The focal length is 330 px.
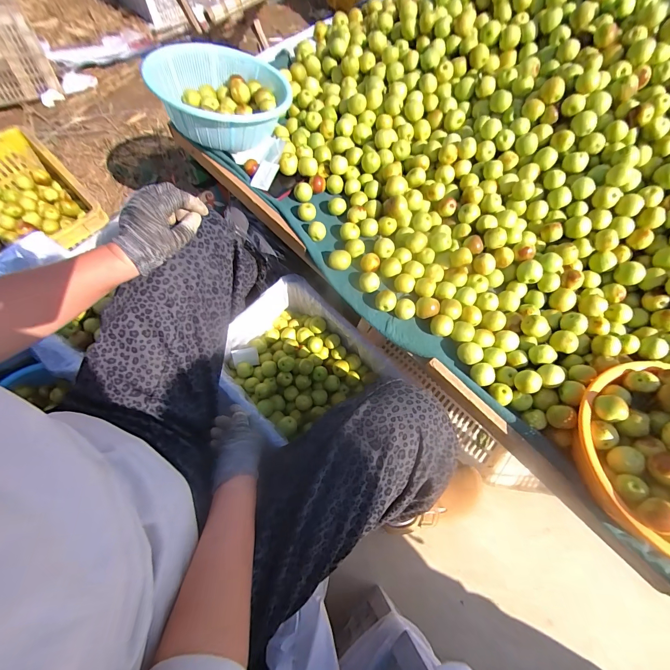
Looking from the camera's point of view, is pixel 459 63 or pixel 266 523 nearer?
pixel 266 523

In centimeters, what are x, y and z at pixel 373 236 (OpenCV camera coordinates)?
(7.5, -19.5, 65.2)

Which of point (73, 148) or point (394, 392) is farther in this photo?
point (73, 148)

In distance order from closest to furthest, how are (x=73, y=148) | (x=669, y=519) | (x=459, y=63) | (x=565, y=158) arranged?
(x=669, y=519) → (x=565, y=158) → (x=459, y=63) → (x=73, y=148)

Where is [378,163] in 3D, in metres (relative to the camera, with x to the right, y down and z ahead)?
(0.087, -0.344, 0.662)

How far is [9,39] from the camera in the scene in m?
1.082

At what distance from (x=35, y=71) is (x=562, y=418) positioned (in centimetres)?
186.9

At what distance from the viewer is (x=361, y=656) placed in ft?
1.782

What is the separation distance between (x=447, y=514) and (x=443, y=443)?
41.4 centimetres

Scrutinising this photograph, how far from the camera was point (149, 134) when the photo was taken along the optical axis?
1.150 m

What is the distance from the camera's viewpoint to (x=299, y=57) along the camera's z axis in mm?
759

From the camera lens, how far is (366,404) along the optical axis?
43.4 centimetres

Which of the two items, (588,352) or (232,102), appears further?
(232,102)

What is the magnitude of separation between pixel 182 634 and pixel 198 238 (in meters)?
0.446

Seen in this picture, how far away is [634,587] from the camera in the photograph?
810mm

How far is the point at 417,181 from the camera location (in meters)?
0.662

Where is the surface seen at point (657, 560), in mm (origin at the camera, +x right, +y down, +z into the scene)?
(423, 295, 432)

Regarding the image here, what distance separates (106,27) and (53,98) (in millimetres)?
864

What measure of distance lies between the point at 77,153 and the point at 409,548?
1.563 m

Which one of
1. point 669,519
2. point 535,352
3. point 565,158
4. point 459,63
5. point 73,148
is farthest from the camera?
point 73,148

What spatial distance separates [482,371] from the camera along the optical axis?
0.531 metres

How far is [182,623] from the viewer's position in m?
0.305

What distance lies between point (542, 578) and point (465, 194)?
914 mm
